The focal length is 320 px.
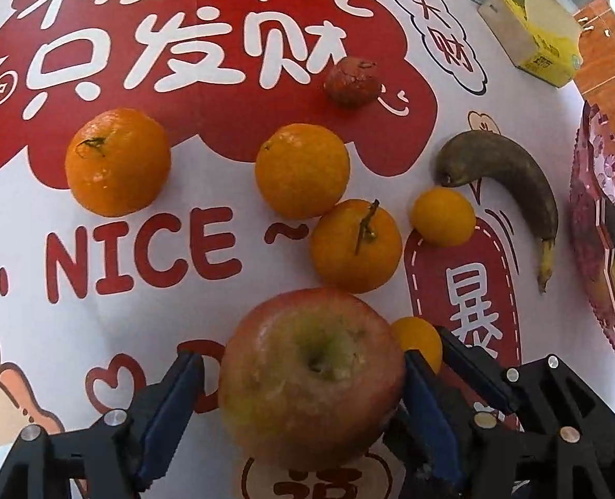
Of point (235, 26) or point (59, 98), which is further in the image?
point (235, 26)

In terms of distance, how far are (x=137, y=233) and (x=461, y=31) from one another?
13.66 inches

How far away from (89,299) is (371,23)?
0.858ft

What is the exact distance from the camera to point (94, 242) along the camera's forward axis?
11.8cm

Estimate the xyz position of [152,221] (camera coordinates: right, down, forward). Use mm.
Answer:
(-68, -13, 128)

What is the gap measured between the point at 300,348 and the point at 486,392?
0.337 feet

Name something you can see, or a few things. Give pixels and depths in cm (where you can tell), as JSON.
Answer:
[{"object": "printed tablecloth", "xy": [13, 232]}, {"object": "red apple", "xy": [312, 382], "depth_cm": 8.3}]

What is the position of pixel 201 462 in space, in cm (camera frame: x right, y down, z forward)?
(-4.7, 9.5, 11.4)

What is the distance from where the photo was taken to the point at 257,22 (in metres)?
0.168

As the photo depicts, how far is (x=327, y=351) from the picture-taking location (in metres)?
0.089

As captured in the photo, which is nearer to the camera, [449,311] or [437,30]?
[449,311]

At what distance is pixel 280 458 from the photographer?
0.083 meters

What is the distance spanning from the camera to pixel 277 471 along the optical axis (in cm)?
12.3

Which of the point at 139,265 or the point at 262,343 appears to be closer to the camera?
the point at 262,343

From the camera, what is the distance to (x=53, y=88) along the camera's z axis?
0.120 metres

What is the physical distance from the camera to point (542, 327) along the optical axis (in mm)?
199

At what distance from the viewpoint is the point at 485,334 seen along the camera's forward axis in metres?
0.176

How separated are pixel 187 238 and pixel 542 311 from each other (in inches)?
10.10
